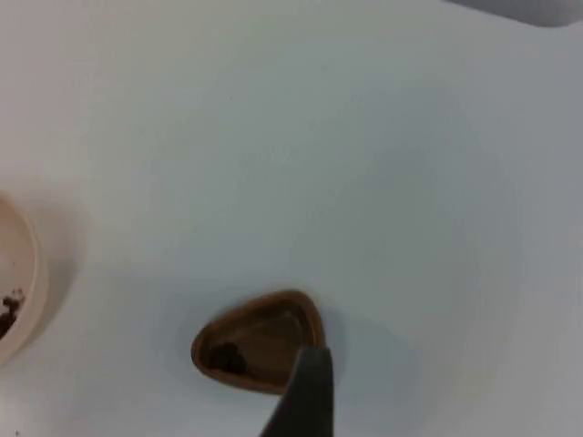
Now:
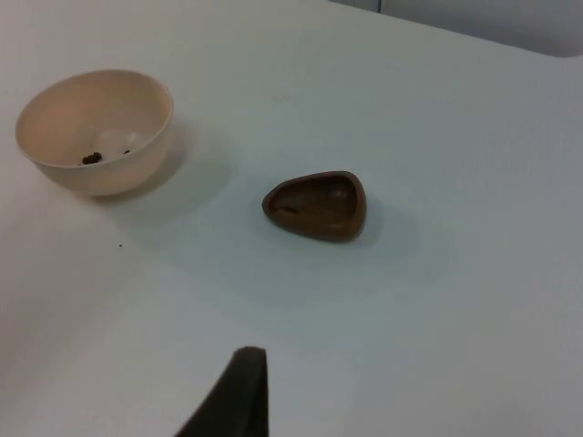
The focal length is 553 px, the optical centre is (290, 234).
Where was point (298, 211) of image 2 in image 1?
[238, 353]
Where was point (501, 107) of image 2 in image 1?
[476, 130]
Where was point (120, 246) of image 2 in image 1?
[17, 432]
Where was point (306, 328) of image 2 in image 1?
out of view
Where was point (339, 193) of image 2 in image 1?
[287, 314]
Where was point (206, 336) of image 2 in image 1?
out of view
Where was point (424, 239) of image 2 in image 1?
[398, 371]
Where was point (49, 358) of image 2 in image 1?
out of view
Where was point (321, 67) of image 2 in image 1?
[237, 76]
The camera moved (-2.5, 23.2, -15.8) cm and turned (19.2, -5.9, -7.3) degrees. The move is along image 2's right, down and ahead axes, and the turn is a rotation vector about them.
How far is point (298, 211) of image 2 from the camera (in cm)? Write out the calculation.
Same point in image 1: (238, 353)
Lens distortion: small
Without the rotation = (238, 353) rotated by (-19.2, 5.9, 7.3) degrees = (263, 563)
Disparity in y = 563 − 211 = 352 px
Pixels from centre = 563 − 234 = 329 px
Depth = (focal length × move down − pixels from centre × move ahead) ÷ disparity = (553 × 23.2 − 329 × (-15.8)) ÷ 352 = (12829.6 − (-5198.2)) ÷ 352 = 18027.8 ÷ 352 = 51.2 cm
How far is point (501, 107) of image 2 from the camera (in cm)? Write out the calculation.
Same point in image 1: (476, 130)
Lens distortion: small
Without the rotation = (476, 130) rotated by (-19.2, 5.9, 7.3) degrees = (543, 346)
Disparity in y = 346 − 107 = 239 px
Pixels from centre = 346 − 234 = 112 px
Depth = (focal length × move down − pixels from centre × move ahead) ÷ disparity = (553 × 23.2 − 112 × (-15.8)) ÷ 239 = (12829.6 − (-1769.6)) ÷ 239 = 14599.2 ÷ 239 = 61.1 cm
